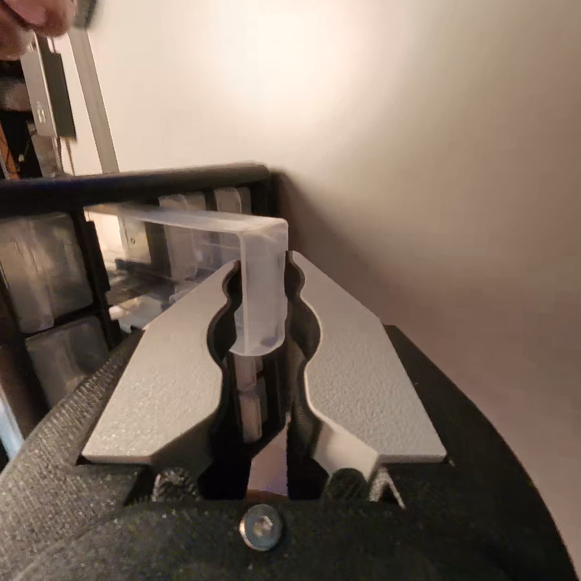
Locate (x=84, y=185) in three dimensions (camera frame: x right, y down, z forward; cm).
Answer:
(-10.8, -5.4, 16.9)

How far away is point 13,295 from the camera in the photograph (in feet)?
0.504

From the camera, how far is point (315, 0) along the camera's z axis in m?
0.222

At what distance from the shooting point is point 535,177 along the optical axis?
0.612 feet

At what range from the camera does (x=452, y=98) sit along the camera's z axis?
0.646ft

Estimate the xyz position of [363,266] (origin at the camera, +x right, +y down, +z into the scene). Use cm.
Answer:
(5.2, -1.7, 25.9)

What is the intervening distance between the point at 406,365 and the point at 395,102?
18.6 cm

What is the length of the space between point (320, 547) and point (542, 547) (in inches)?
1.37

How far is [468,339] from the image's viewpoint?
231 mm

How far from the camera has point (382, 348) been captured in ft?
0.296

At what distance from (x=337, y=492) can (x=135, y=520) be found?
0.107 feet

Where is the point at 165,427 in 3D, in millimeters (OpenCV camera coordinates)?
(-26, 28, 66)

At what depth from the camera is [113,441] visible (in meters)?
0.063

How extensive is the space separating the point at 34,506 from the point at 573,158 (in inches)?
9.34

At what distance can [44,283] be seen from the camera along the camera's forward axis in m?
0.164

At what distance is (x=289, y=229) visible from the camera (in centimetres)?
28.9
